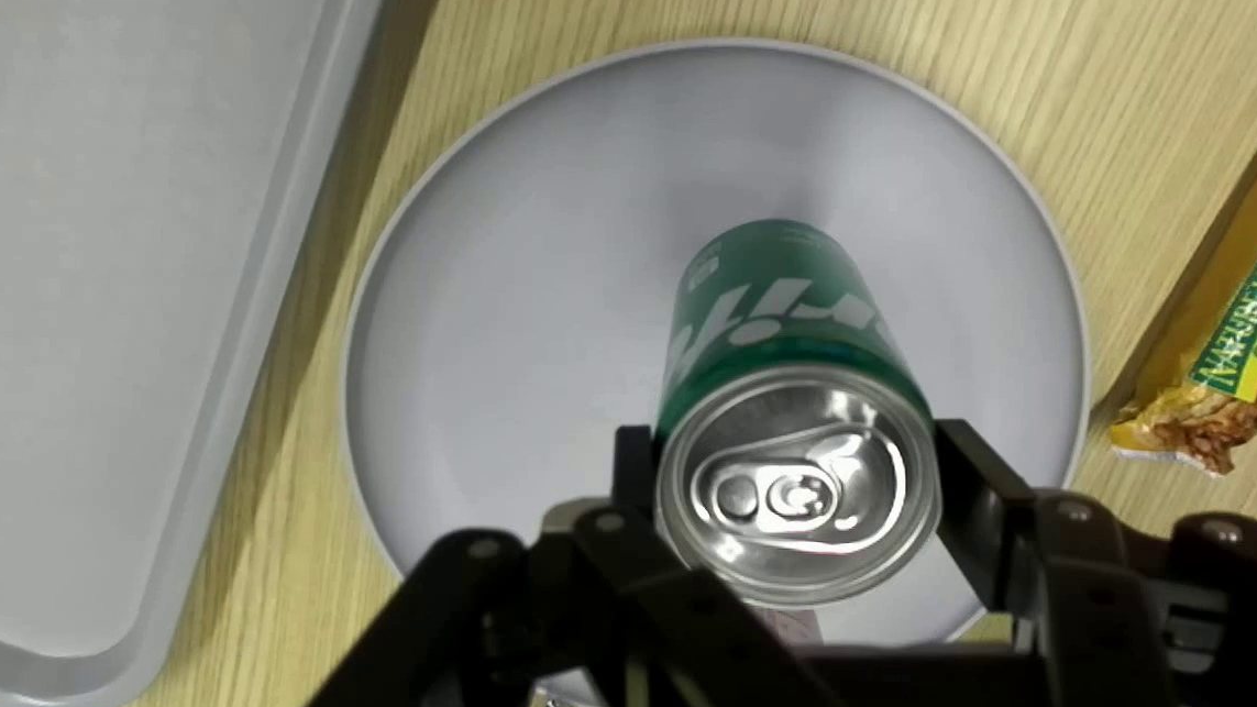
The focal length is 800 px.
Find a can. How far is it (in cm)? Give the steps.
Position in the image: (796, 464)
Opposite edges: (659, 415), (928, 411)
Apparent size = √((928 - 659)² + (415 - 411)²) = 269 px
Actual size ≈ 5.0 cm
Distance = focal length · actual size / apparent size = 800 · 5.0 / 269 = 14.9 cm
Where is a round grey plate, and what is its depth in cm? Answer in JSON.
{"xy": [684, 140], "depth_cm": 26.2}
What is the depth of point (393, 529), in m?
0.304
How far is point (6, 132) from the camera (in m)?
0.260
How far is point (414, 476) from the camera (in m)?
0.301
